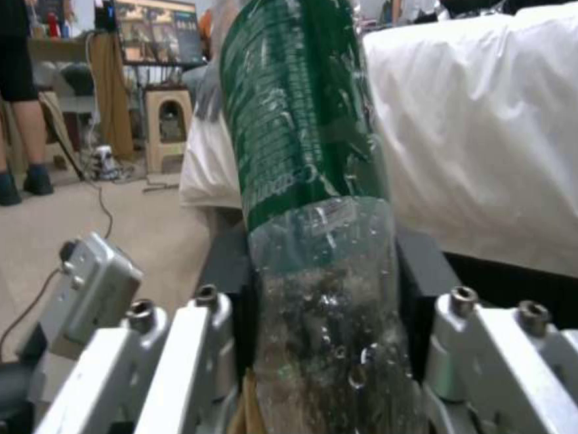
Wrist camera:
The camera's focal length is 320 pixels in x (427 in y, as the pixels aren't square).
Tell me the distance from the camera to the spot at (201, 134). [metres] Just the number.
0.98

Is it the spot at (107, 58) or the spot at (23, 209) that's farther from the camera?
spot at (107, 58)

Range to the spot at (106, 63) (metres)? Just the number.
2.45

Estimate the distance from the camera to the spot at (12, 37). [metres] Just the number.
1.57

